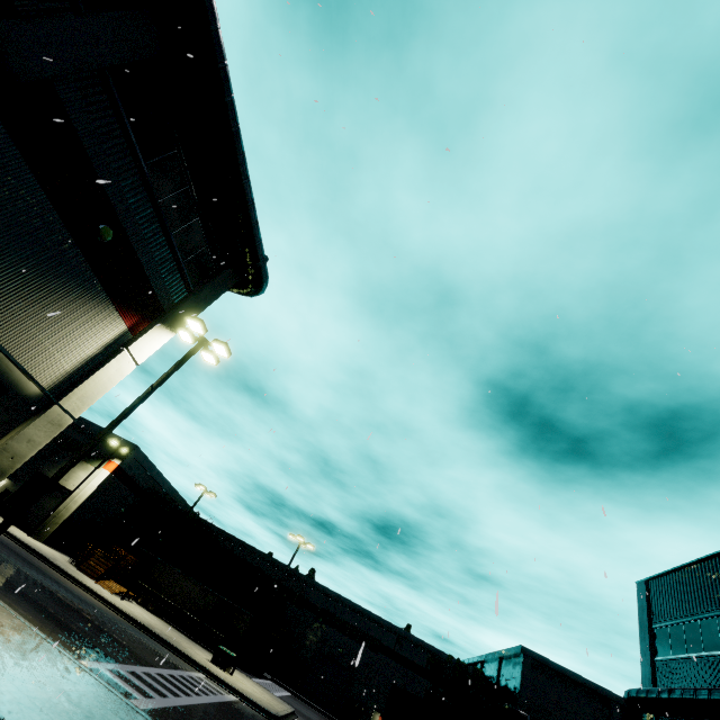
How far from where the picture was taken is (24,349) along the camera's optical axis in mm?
9633

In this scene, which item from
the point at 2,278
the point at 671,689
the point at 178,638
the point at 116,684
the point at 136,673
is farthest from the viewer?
the point at 178,638

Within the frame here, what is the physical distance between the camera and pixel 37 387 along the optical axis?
10.2 m

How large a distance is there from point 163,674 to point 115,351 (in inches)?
613

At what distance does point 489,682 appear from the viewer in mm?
54906

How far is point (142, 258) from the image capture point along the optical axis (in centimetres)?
1193

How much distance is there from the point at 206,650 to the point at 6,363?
3247cm

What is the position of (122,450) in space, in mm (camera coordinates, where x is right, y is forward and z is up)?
(-25425, 38469, -9677)

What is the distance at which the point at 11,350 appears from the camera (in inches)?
369

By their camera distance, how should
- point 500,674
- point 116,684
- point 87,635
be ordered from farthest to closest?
point 500,674
point 87,635
point 116,684

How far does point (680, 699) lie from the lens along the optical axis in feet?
52.1

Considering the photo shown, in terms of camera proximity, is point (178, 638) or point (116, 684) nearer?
point (116, 684)

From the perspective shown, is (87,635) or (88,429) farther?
(88,429)

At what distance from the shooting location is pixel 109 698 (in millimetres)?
9766

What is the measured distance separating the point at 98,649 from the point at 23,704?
31.5ft

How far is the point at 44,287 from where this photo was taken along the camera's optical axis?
959 cm

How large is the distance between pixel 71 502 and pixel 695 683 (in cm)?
4752

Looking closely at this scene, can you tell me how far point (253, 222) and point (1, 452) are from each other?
10767 millimetres

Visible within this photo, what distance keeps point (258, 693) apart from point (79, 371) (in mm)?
26933

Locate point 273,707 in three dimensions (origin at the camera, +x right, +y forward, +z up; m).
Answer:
(-5.69, 23.80, -22.94)

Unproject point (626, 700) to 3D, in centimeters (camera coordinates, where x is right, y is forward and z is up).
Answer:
(1407, 1903, -1799)

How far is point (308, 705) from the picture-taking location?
131ft

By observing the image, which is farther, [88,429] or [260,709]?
[88,429]
